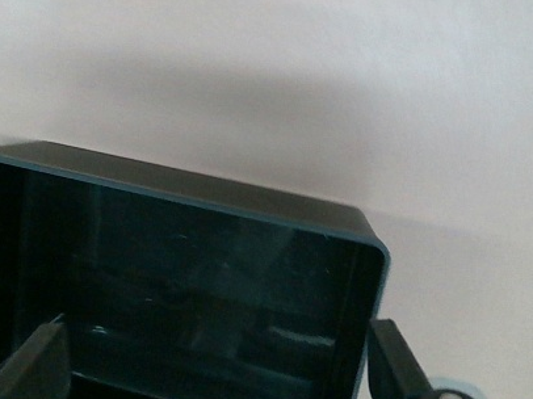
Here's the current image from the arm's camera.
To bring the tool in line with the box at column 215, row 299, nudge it left.
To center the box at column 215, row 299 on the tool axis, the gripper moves 1.8cm left and 10.3cm down.
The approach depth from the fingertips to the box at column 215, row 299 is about 25.7cm.
